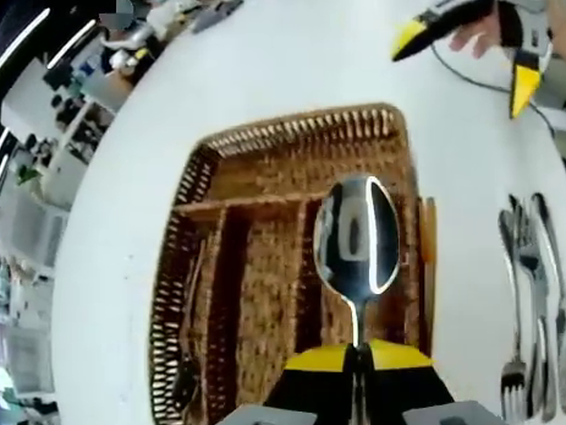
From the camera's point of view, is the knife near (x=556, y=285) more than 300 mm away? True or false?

false

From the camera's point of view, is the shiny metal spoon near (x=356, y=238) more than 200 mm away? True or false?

false

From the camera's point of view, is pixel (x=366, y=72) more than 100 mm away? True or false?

true

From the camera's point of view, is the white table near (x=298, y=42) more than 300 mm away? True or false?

true

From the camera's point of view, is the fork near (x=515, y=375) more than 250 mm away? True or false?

false

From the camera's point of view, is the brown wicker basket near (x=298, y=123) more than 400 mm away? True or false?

false

